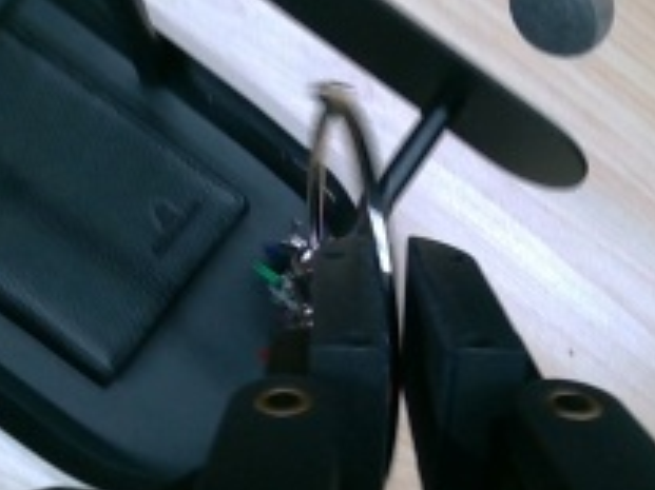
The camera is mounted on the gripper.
<question>Estimate the true distance between the spot at pixel 26,447 and the spot at pixel 112,371.</question>
<answer>1.9 inches</answer>
<question>At what distance from the camera does the spot at pixel 457,105 appear?</question>
<answer>4.6 inches</answer>
<question>How much distance separates the camera from the spot at pixel 359,333?</question>
<answer>3.3 inches</answer>
<question>Report the depth value at the spot at pixel 112,371.</question>
<answer>10.7 inches</answer>
<question>How far does the camera sit from the spot at pixel 102,105?</question>
<answer>11.2 inches</answer>
<question>Please determine how far apart the spot at pixel 457,105 and the spot at pixel 102,105 are.</question>
<answer>8.1 inches</answer>
